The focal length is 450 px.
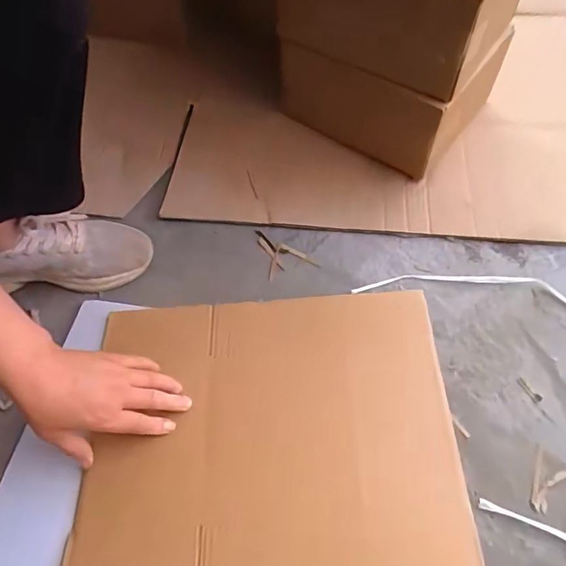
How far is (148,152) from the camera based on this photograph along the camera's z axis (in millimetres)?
721

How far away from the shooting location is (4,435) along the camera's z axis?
51.3 centimetres

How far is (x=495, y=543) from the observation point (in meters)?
0.442

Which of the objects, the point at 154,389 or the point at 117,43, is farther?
the point at 117,43

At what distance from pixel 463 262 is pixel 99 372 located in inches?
17.98

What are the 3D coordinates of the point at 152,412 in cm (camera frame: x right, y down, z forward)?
(-13.0, 12.9, 47.3)

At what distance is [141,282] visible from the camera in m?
0.610

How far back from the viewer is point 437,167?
67.1 centimetres

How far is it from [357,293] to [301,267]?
83mm

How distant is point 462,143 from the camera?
0.683m

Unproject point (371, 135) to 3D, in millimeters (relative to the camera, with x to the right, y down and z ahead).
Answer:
(131, -219, 648)

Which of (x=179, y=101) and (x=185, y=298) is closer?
(x=185, y=298)

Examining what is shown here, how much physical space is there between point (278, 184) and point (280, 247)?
185mm

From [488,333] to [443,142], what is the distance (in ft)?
0.926

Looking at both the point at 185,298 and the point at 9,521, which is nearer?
the point at 9,521

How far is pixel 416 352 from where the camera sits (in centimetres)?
51.9

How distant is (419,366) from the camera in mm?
514

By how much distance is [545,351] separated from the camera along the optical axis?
52.4 centimetres

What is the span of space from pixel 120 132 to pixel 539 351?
27.31 inches

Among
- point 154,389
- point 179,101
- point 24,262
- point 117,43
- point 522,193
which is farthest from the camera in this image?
point 117,43

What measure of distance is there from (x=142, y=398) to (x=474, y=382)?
0.362 m

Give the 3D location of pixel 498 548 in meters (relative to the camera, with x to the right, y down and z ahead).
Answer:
(0.208, 0.255, 0.440)

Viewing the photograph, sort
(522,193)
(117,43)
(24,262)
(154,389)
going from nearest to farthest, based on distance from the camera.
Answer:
(154,389) < (24,262) < (522,193) < (117,43)
